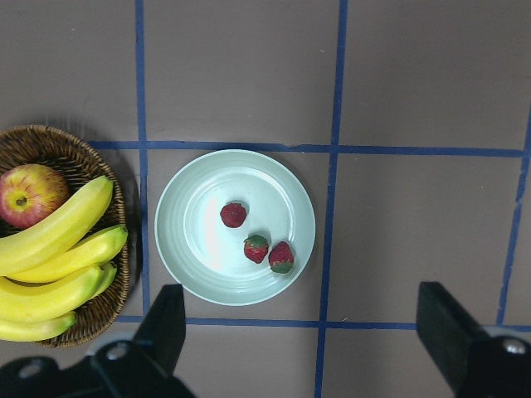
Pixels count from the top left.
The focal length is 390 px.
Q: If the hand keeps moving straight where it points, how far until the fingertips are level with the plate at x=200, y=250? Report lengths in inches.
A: approx. 12.7 in
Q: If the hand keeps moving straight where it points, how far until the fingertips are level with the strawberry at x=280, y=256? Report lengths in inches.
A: approx. 11.8 in
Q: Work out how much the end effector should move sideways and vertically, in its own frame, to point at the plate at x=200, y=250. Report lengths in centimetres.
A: 11.1 cm left, 9.8 cm down
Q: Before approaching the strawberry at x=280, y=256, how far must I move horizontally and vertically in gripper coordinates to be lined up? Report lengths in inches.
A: 0.3 in left, 3.8 in down
